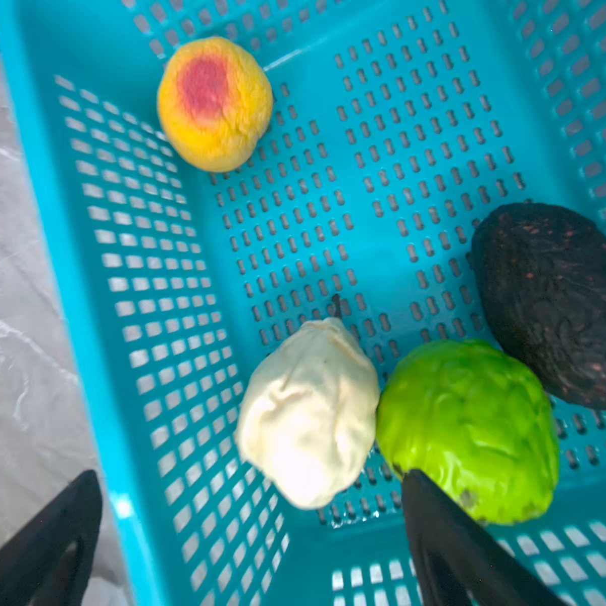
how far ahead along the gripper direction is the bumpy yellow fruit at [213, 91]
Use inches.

5.4

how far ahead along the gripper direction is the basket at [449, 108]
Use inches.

6.3

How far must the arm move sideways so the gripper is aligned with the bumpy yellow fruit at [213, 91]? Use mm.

left by 22

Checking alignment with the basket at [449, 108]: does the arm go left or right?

right

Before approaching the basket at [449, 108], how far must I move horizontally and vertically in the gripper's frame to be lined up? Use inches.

right by 4.4 and up by 3.6

